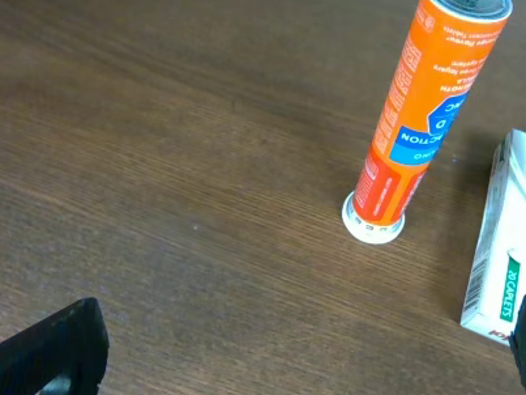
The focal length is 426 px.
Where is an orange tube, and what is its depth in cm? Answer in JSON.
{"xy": [429, 99], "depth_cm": 14.9}
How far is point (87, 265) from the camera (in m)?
0.208
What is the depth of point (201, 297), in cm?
20.4
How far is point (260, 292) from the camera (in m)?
0.209
